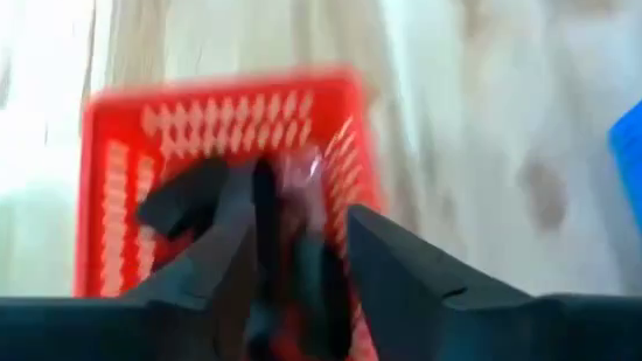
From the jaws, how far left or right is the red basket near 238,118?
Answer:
1.0 inches left.
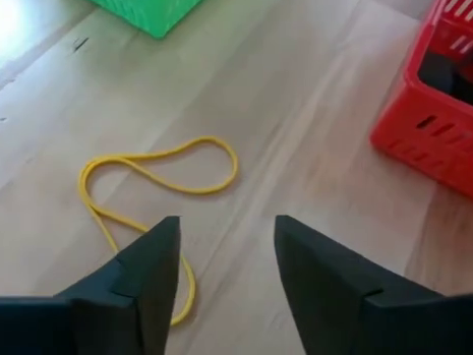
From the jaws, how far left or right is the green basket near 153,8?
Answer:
1.4 inches left.
